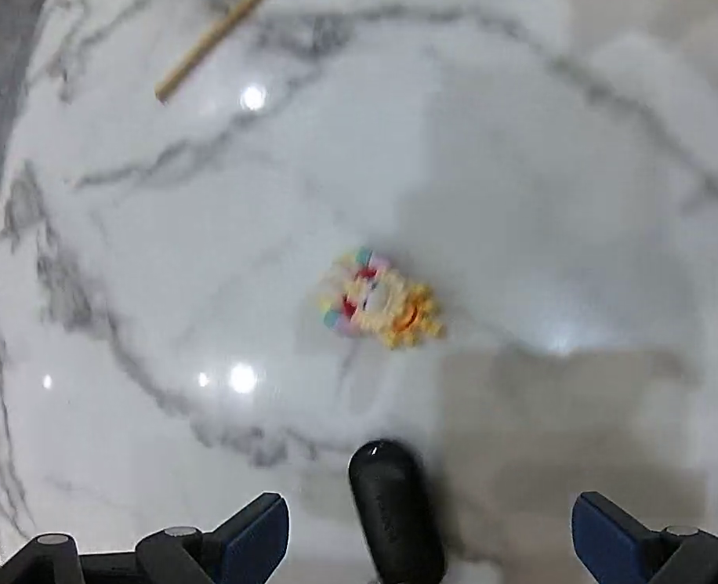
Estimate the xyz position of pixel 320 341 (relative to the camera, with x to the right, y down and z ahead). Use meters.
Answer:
(-0.012, 0.016, 0.189)

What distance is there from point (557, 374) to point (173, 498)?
14.2cm

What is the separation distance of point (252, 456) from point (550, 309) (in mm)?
108

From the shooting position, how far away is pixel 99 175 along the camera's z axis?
0.228m

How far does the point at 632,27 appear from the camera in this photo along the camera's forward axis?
6.70 inches

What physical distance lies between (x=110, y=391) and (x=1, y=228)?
109mm

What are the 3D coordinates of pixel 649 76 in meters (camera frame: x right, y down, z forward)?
(0.090, -0.073, 0.166)

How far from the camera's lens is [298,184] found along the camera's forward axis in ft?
0.652

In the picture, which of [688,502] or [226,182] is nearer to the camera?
[688,502]

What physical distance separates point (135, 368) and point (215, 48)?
0.415 feet

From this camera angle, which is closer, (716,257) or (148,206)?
(716,257)

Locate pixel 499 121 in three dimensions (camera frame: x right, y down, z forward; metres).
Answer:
(0.043, -0.055, 0.180)

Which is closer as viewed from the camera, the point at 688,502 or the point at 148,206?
the point at 688,502

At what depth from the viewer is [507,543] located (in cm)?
16.3

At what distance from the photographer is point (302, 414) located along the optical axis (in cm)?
18.9

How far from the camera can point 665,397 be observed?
0.502ft

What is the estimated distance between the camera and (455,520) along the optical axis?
0.169 metres

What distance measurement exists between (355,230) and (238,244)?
1.67 inches

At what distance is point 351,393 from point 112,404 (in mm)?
100

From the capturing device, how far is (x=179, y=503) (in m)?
0.201

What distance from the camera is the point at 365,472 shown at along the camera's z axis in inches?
6.49
